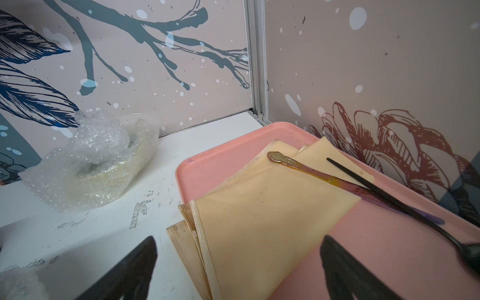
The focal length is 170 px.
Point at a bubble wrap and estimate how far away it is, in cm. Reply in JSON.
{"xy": [82, 176], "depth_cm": 24.2}
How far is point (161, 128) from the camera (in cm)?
47.9
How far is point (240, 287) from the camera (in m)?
0.153
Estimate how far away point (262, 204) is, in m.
0.231
